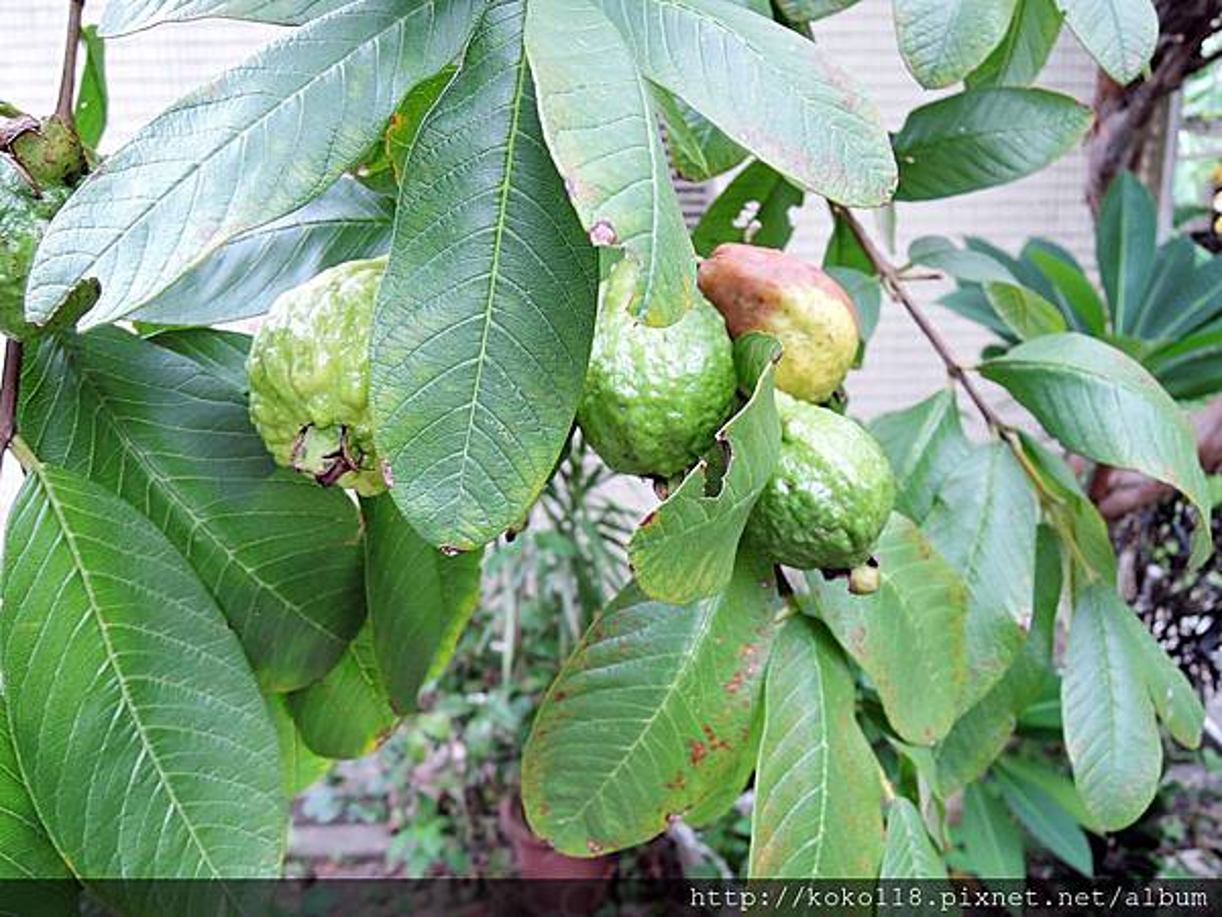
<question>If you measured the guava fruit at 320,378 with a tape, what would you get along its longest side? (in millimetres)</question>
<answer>56 millimeters</answer>
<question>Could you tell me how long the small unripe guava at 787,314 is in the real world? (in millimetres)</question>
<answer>53 millimeters</answer>
